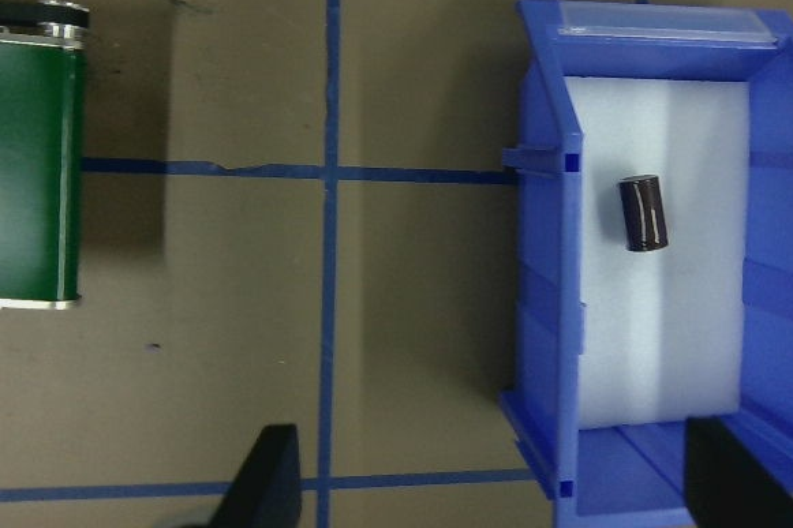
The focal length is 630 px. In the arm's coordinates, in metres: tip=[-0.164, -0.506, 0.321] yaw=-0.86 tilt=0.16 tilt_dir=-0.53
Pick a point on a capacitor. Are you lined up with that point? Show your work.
Capacitor: at (642, 190)
Spot straight below the gripper: (393, 262)
Error right in the image ≈ 0.177 m
Error up in the image ≈ 0.051 m
Image right, in the arm's axes = (cos(yaw), sin(yaw)) = (cos(-0.86), sin(-0.86)) = (0.652, -0.758)
Image up, in the arm's axes = (-sin(yaw), cos(yaw)) = (0.758, 0.652)
Move = error right · image right + error up · image up = 0.177 · (0.652, -0.758) + 0.051 · (0.758, 0.652) = (0.154, -0.101) m
New position = tip + move = (-0.164, -0.506) + (0.154, -0.101) = (-0.010, -0.607) m
Distance to move = √(0.154² + (-0.101)²) = 0.184 m
Lined up (within 0.02 m)? 0.184 ≥ 0.02, so no
